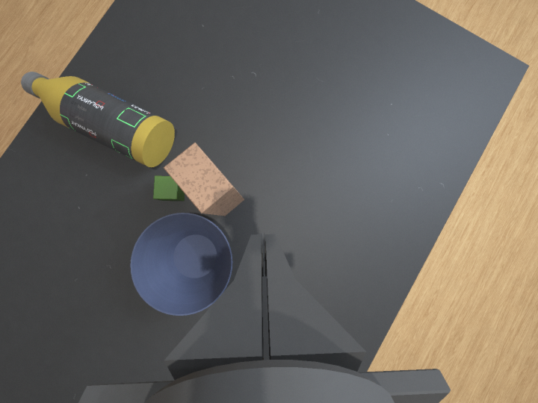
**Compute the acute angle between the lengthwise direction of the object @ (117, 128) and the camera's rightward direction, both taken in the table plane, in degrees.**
About 26°.

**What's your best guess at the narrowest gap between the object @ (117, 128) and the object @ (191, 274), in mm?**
About 76 millimeters.

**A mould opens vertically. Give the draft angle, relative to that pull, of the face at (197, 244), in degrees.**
About 90°.

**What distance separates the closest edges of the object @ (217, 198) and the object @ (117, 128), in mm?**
About 66 millimeters.

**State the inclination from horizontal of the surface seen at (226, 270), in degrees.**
About 65°.

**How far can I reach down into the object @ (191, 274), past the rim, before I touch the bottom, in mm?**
About 55 millimeters.

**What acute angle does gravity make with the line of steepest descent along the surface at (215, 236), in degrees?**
About 28°.

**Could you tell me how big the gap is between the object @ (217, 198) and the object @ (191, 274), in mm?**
About 10 millimeters.

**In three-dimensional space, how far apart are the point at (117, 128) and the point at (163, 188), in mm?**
About 86 millimeters.

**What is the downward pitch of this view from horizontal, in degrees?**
About 85°.

